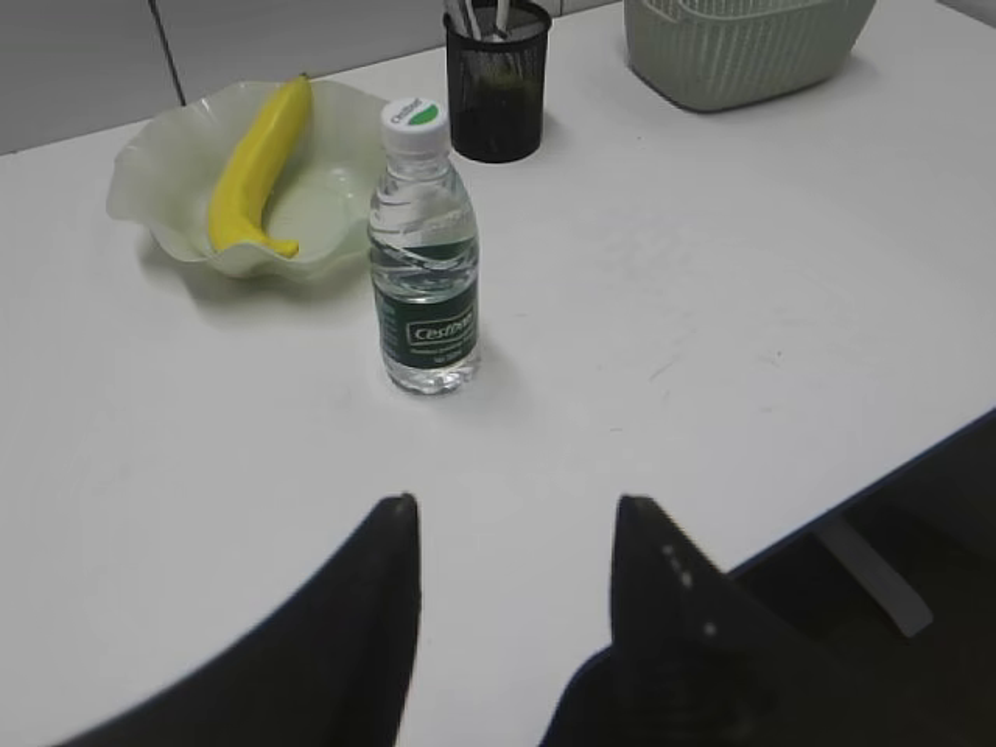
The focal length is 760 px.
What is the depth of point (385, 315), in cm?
41.8
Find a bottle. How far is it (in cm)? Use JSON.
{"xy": [424, 224], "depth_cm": 36.8}
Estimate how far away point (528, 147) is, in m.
0.630
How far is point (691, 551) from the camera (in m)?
0.099
